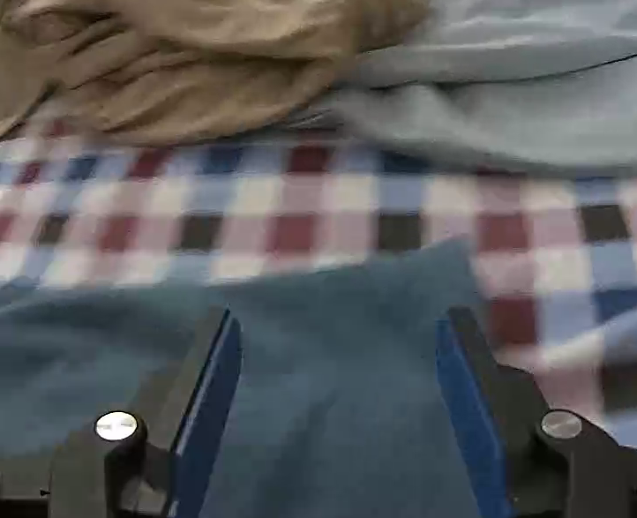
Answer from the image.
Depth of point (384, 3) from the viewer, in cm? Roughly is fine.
30 cm
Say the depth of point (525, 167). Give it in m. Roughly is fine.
0.26 m
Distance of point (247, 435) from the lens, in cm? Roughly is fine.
18 cm
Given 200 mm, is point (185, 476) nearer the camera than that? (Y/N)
Y
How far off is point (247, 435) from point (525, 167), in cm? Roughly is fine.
18 cm
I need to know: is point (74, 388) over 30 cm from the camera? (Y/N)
N
